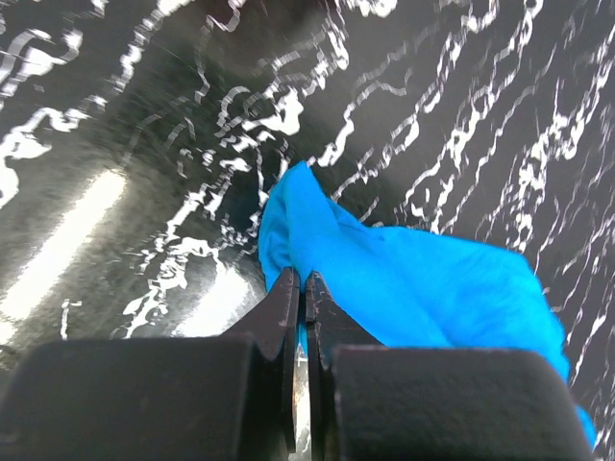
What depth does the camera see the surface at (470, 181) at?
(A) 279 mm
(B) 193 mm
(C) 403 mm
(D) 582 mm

(C) 403 mm

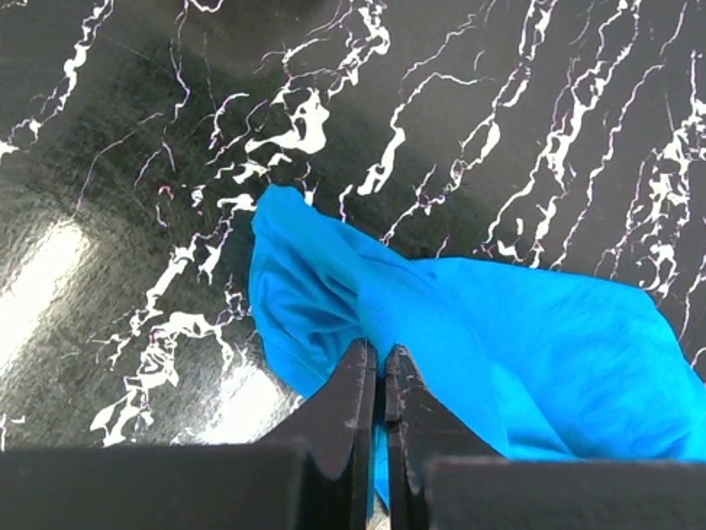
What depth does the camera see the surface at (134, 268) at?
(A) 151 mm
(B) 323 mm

(B) 323 mm

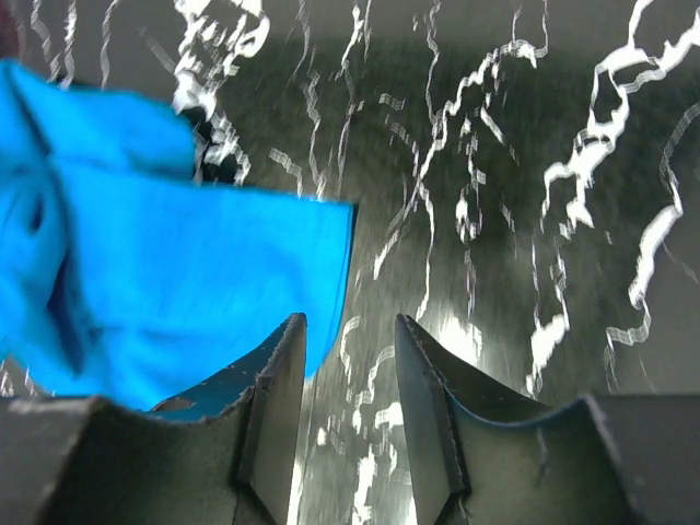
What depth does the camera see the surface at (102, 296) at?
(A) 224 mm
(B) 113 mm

(A) 224 mm

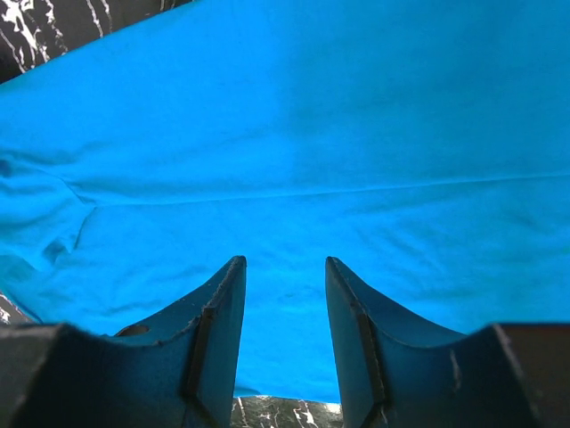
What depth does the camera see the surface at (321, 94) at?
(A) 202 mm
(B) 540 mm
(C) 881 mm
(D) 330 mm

(A) 202 mm

